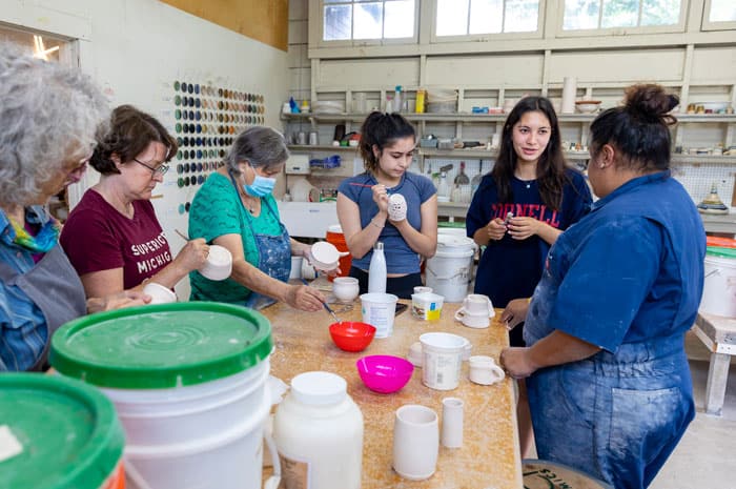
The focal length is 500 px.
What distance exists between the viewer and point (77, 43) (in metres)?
2.86

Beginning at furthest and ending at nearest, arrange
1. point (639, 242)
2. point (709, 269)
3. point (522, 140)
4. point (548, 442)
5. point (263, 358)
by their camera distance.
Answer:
point (709, 269), point (522, 140), point (548, 442), point (639, 242), point (263, 358)

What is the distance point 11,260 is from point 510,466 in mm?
1099

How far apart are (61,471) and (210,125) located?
4.03 metres

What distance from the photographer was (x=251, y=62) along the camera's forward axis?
4758mm

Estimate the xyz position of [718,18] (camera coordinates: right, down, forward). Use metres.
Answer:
(3.05, -1.97, 4.39)

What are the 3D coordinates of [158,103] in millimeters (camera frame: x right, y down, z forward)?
(-1463, -983, 3514)

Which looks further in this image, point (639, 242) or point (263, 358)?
point (639, 242)

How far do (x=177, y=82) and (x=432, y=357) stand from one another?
3.21 meters

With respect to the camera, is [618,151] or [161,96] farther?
[161,96]

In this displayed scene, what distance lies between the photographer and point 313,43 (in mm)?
5320

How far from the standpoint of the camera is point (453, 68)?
5.04 meters

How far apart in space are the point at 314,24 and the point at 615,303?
4.86 metres

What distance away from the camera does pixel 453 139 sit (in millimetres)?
5000

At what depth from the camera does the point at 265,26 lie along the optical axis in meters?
5.01

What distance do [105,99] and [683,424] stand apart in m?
1.72

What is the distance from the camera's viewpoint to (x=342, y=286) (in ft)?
6.47

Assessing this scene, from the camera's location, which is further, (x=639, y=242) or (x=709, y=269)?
(x=709, y=269)

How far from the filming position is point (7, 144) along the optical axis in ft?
2.95

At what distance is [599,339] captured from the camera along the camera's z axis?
4.15ft

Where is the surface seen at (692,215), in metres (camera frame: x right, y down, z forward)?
(0.88, -0.08, 1.37)

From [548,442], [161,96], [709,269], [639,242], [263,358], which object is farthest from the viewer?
[161,96]

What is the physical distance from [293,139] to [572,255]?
4.45 m
